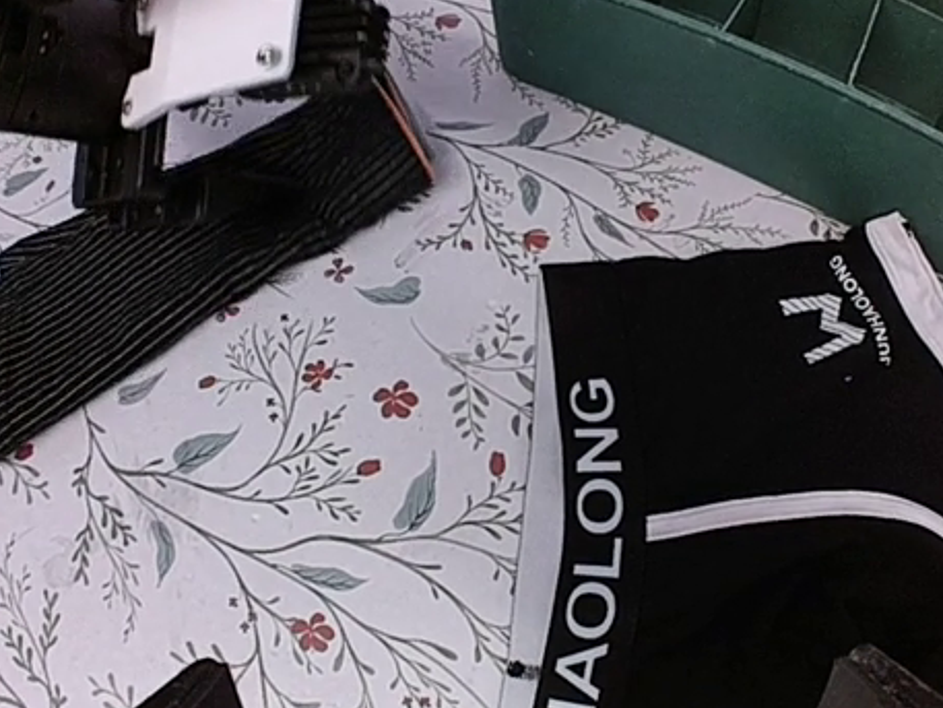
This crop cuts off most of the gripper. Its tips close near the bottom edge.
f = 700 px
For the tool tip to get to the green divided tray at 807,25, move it 15.1 cm to the right, 9.9 cm up and 30.9 cm forward.
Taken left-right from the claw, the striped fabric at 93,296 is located 20.5 cm to the left.
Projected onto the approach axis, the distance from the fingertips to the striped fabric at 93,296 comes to 21.0 cm.
